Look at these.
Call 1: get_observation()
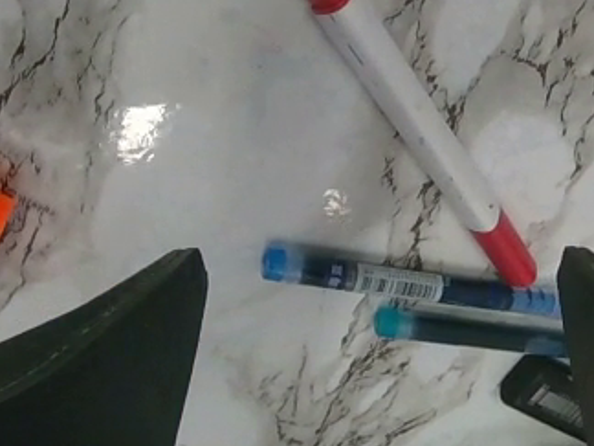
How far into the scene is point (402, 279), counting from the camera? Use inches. 8.9 in
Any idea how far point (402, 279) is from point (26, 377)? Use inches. 5.9 in
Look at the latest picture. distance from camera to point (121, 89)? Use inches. 7.5 in
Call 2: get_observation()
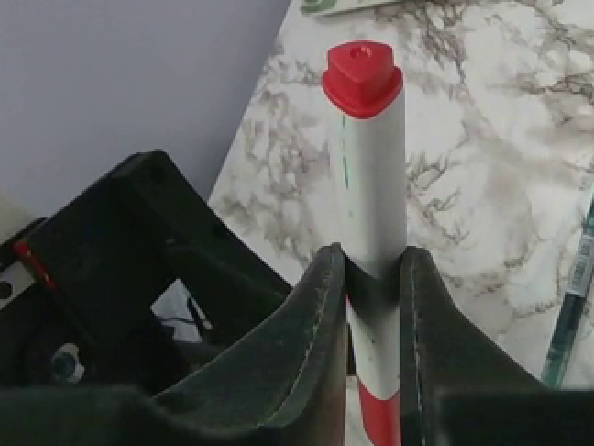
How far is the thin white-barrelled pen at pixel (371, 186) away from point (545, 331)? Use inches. 10.7 in
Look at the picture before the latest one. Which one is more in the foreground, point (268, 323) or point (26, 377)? Point (26, 377)
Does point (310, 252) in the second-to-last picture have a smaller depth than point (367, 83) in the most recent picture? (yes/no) No
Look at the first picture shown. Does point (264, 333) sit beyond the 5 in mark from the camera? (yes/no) Yes
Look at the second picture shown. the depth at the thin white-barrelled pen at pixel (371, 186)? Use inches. 4.8 in
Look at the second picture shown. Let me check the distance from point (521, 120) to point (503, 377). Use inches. 14.1 in
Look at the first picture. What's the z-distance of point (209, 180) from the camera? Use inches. 8.2 in
